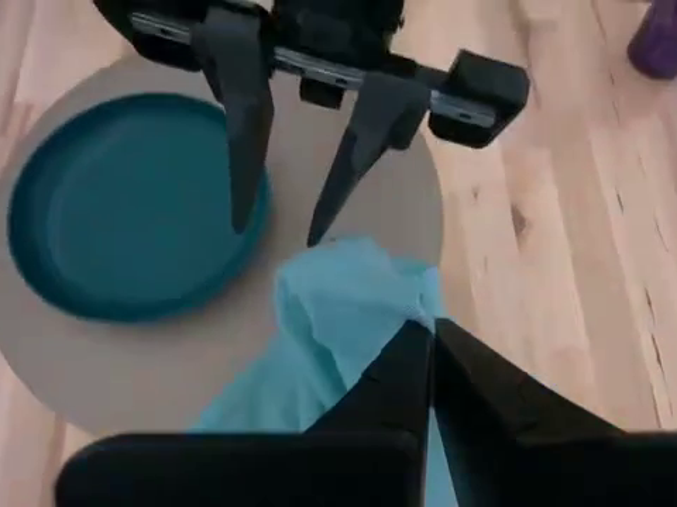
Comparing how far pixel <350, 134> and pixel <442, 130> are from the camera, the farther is pixel <442, 130>.
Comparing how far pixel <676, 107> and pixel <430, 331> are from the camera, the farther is pixel <676, 107>.
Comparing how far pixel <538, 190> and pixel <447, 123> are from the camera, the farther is pixel <538, 190>.
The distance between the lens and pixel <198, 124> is 0.402 m.
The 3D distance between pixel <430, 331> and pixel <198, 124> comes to 0.360 m.
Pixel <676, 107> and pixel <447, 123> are 0.340 m apart.
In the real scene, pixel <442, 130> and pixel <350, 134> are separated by 0.062 m, point to point.
